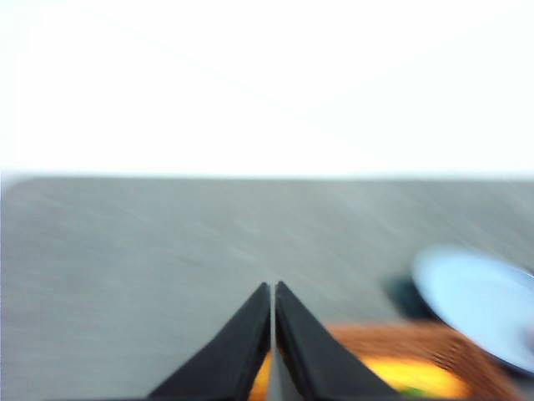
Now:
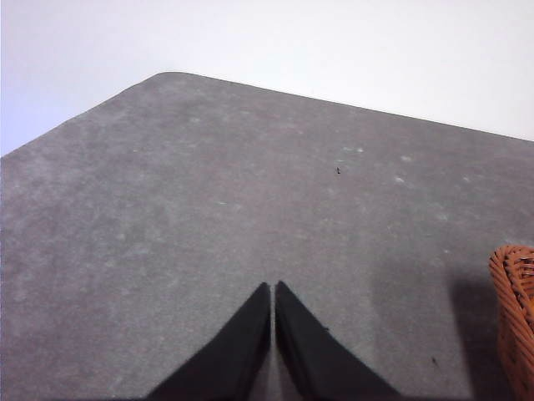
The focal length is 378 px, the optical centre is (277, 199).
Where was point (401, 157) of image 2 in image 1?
[242, 225]
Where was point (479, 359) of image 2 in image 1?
out of view
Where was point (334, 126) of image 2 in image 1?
[182, 205]
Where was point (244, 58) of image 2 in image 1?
[82, 152]
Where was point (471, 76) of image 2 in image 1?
[288, 135]
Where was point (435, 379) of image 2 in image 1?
out of view
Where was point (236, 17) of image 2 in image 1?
[64, 118]
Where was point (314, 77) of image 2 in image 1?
[156, 156]
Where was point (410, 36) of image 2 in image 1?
[231, 112]
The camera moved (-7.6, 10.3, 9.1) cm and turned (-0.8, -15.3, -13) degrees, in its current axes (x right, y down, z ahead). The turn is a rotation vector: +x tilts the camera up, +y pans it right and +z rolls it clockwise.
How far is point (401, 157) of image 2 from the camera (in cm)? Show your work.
In image 1: (242, 225)
Lens distortion: small
Without the rotation = (242, 225) rotated by (0.8, 15.3, 13) degrees = (338, 223)
Shift in y = 223 − 157 = 66 px
Pixels from centre = 223 − 199 = 24 px
Depth = (focal length × move down − pixels from centre × move ahead) ÷ shift = (378 × 10.3 − 24 × 9.1) ÷ 66 = (3893.4 − 218.4) ÷ 66 = 3675 ÷ 66 = 55.7 cm
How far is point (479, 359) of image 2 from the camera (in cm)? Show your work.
In image 1: out of view, so can't triangulate
Depth by eye ≈ 26.9 cm
